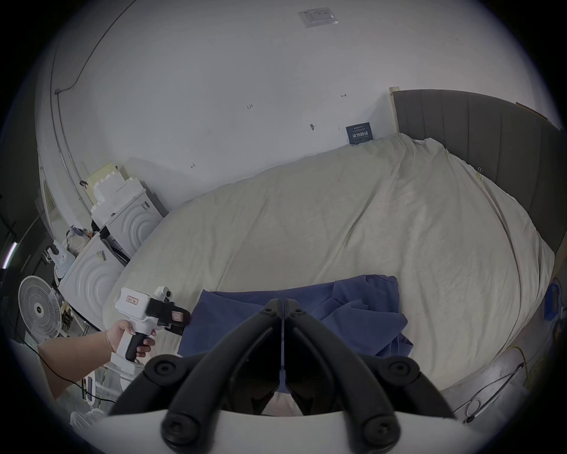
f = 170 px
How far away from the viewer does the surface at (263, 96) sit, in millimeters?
~870 millimeters
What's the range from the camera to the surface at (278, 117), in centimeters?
~95.7 centimeters
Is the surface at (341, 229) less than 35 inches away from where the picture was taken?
Yes
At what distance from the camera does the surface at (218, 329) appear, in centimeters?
~29.4 centimeters
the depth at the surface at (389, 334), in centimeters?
~16.2 centimeters
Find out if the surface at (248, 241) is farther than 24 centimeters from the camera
Yes
